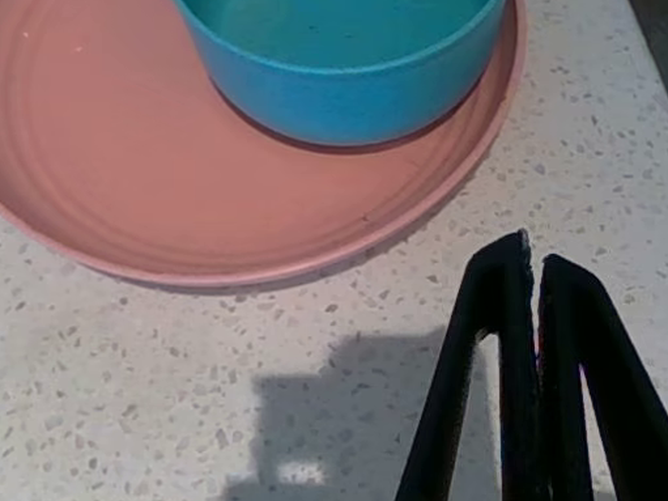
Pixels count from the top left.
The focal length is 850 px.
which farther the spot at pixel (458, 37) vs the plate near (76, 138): plate near (76, 138)
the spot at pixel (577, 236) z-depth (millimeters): 281
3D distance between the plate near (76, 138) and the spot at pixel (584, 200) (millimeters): 178
